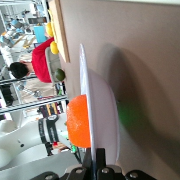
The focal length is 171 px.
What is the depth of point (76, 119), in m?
0.205
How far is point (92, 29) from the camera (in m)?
0.295
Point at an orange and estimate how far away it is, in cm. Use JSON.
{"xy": [78, 120], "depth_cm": 20.3}
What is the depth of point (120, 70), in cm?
21.6
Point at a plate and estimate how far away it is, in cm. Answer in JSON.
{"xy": [98, 120], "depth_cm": 15.7}
